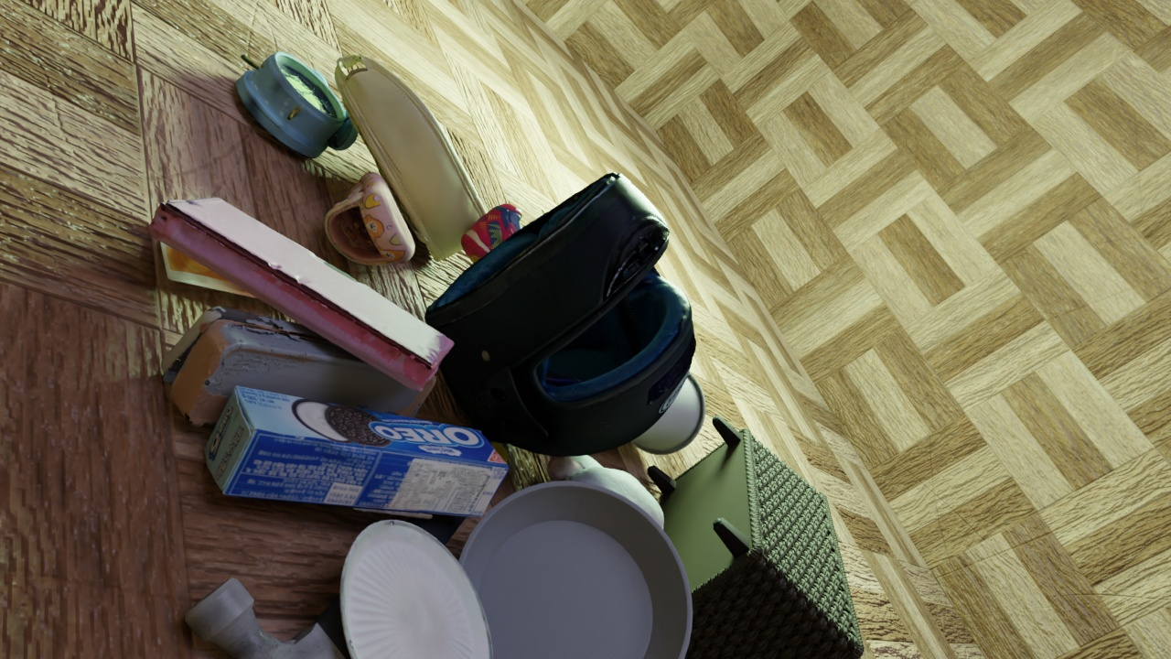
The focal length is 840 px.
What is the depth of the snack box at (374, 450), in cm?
63.7
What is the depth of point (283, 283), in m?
0.638
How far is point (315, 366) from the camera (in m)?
0.627
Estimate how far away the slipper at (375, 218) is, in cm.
88.4
